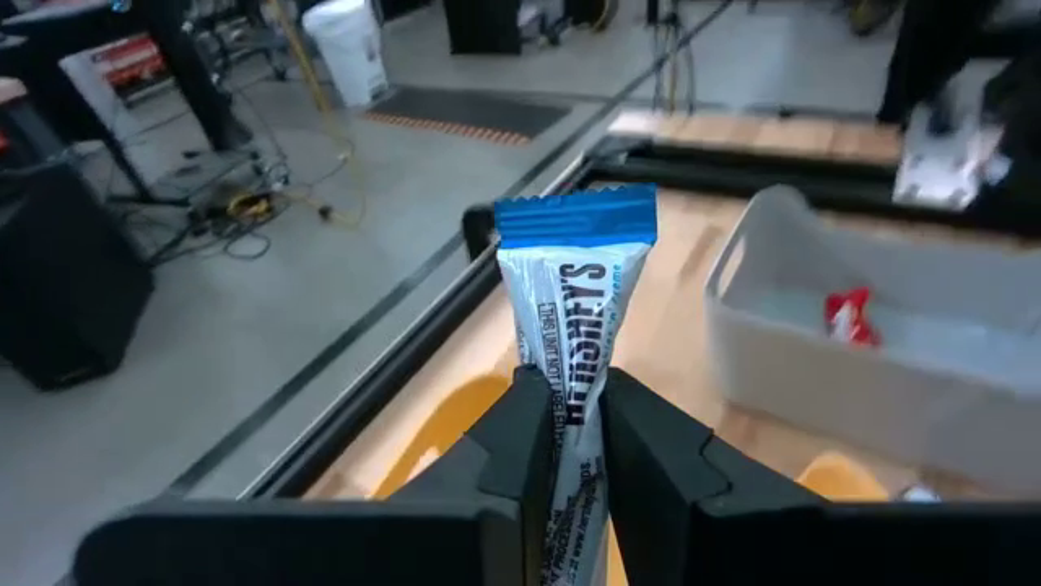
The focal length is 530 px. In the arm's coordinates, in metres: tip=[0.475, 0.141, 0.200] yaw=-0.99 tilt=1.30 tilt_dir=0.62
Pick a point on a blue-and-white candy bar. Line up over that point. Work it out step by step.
Blue-and-white candy bar: pixel (573, 310)
Going straight down, the gripper lands at: (573, 389)
Error right in the image ≈ 0.002 m
Error up in the image ≈ 0.001 m
Image right, in the arm's axes = (cos(yaw), sin(yaw)) = (cos(-0.99), sin(-0.99)) = (0.549, -0.836)
Image up, in the arm's axes = (-sin(yaw), cos(yaw)) = (0.836, 0.549)
Move = error right * image right + error up * image up = 0.002 * (0.549, -0.836) + 0.001 * (0.836, 0.549) = (0.002, -0.001) m
Target = tip + move = (0.475, 0.141) + (0.002, -0.001) = (0.477, 0.140) m
Length of the move = sqrt(0.002^2 + (-0.001)^2) = 0.002 m
Already lined up (within 0.02 m)? 0.002 < 0.02, so yes
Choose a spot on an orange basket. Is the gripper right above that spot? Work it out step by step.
Orange basket: pixel (433, 427)
Going straight down, the gripper lands at: (573, 389)
Error right in the image ≈ -0.076 m
Error up in the image ≈ 0.101 m (measured in the arm's xy plane; from this camera angle, the point appears below the landing spot)
Image right, in the arm's axes = (cos(yaw), sin(yaw)) = (cos(-0.99), sin(-0.99)) = (0.549, -0.836)
Image up, in the arm's axes = (-sin(yaw), cos(yaw)) = (0.836, 0.549)
Move = error right * image right + error up * image up = -0.076 * (0.549, -0.836) + 0.101 * (0.836, 0.549) = (0.043, 0.119) m
Target = tip + move = (0.475, 0.141) + (0.043, 0.119) = (0.518, 0.260) m
Length of the move = sqrt(0.043^2 + 0.119^2) = 0.127 m
Lined up (within 0.02 m)? 0.127 >= 0.02, so no
